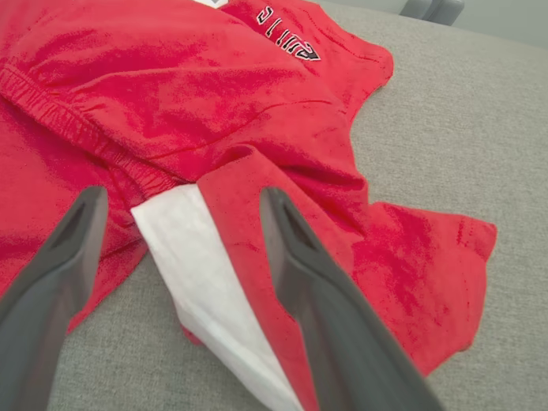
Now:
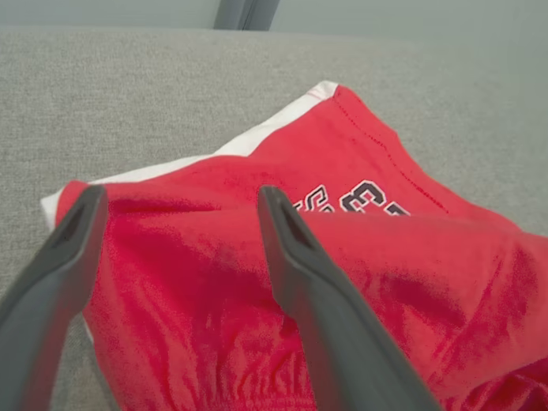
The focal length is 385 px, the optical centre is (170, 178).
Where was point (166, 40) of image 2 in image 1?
[399, 16]
